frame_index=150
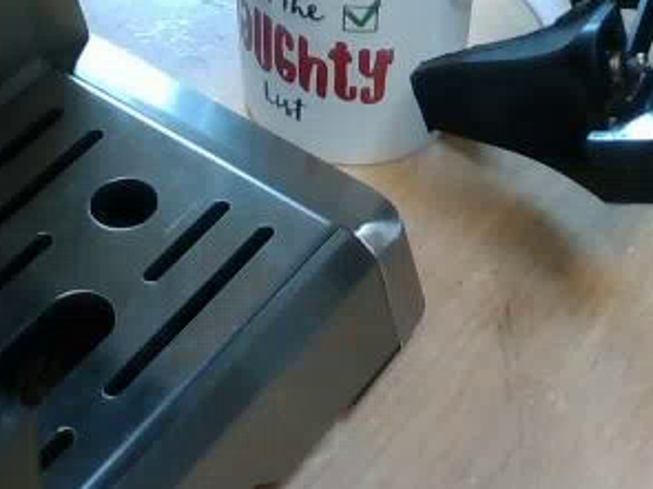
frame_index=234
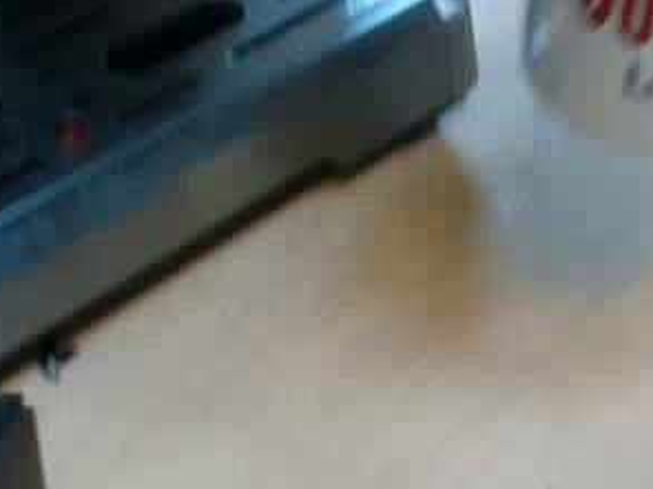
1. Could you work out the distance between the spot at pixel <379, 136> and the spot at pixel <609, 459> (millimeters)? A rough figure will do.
144
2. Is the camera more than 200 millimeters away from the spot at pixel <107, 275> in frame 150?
yep
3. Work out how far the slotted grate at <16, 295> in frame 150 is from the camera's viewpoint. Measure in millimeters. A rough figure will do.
360
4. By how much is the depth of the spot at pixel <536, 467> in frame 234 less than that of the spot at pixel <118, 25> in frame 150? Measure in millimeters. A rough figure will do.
93
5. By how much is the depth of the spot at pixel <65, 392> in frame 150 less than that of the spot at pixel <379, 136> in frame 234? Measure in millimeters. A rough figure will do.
146
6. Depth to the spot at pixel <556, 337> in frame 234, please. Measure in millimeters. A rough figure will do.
453
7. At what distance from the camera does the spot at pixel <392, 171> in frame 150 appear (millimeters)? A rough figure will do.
466
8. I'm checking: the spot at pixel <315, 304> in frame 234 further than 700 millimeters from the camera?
nope
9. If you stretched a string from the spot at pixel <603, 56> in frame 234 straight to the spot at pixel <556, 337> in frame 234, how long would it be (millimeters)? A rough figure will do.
154
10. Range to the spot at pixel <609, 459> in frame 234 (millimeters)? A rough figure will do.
421
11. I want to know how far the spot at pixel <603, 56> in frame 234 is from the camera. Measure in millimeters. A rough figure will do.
320
